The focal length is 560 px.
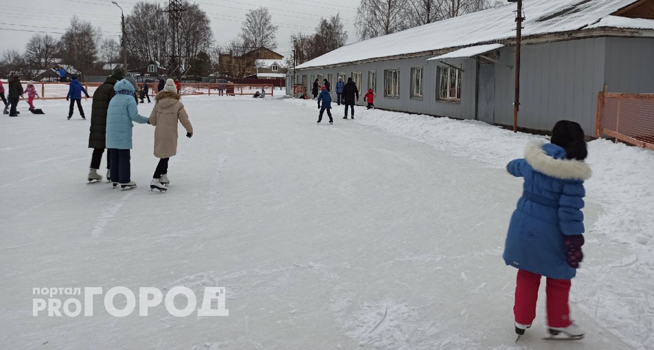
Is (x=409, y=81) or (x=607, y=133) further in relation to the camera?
(x=409, y=81)

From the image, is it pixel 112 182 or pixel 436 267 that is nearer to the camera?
pixel 436 267

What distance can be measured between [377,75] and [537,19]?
11714mm

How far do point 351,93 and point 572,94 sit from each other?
911 centimetres

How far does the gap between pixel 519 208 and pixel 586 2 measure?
14.6 meters

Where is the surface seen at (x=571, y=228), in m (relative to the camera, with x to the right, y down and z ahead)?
(1.36, 0.30, 3.09)

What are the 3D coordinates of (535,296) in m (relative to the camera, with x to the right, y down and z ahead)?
(1.27, 0.74, 3.39)

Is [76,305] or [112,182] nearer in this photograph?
[76,305]

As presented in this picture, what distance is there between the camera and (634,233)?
5.66 m

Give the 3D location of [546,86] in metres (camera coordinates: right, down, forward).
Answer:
(5.60, -2.26, 14.16)

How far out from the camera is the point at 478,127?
15.3 m

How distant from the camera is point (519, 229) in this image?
3.33 meters

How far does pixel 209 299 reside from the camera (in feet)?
13.2

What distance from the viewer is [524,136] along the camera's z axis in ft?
45.5

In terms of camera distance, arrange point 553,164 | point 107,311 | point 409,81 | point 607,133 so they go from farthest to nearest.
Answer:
point 409,81, point 607,133, point 107,311, point 553,164

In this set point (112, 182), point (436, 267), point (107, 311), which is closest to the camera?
point (107, 311)

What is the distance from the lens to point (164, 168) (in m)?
8.02

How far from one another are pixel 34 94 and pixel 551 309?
23865mm

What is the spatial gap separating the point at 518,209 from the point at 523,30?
44.3 ft

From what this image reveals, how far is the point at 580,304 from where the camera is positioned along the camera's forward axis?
3.95 metres

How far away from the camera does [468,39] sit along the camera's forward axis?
18.9 meters

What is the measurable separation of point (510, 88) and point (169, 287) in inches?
542

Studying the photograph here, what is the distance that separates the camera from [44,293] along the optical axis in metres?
4.07
